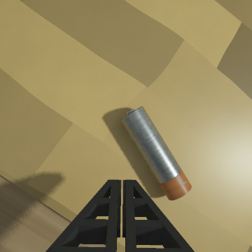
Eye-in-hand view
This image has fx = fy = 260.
Q: Please report the left/right offset of the battery at (156, 153) from the gripper.
A: Right 17 mm.
Q: Along the line the hand is pointing, how far ahead of the fingertips does the battery at (156, 153) lie?
A: 26 mm.
